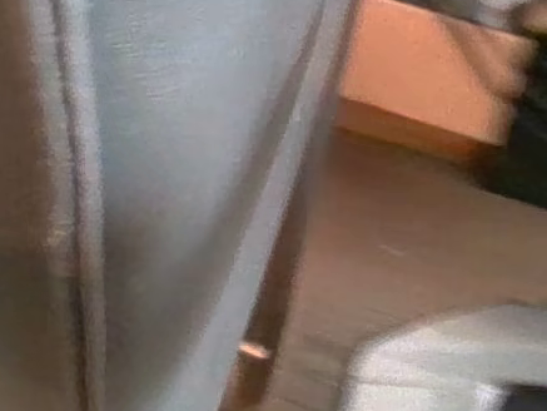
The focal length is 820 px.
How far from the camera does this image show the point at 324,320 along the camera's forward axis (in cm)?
92.7

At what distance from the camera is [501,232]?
1062 millimetres

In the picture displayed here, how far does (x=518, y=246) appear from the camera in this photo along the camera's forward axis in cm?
105.6

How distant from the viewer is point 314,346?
2.960ft

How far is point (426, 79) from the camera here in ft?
3.063
